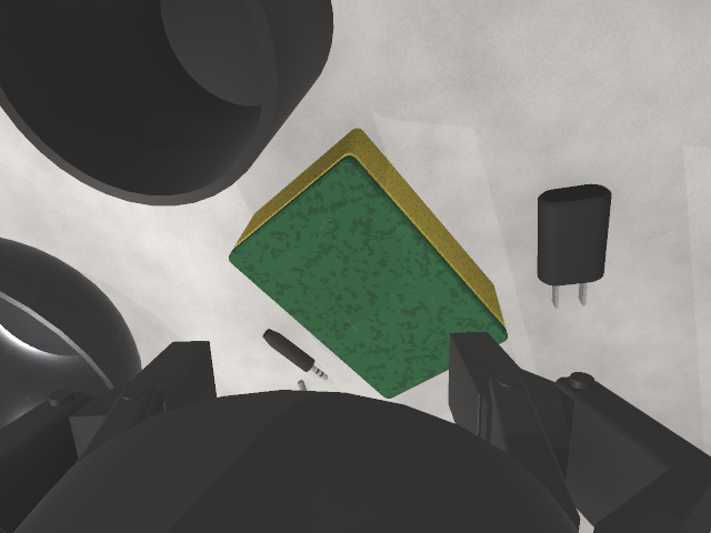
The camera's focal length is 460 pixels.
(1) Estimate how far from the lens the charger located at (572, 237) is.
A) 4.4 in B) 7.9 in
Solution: B
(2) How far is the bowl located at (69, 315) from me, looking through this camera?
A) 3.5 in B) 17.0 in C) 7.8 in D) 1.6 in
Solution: C
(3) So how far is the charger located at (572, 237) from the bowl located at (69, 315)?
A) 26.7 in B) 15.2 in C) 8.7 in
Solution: C
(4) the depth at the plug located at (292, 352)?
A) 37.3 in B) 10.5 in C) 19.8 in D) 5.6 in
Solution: B
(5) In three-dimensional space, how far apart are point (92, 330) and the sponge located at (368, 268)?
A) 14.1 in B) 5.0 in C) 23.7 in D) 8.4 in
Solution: B
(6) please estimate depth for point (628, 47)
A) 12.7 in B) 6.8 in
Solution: B
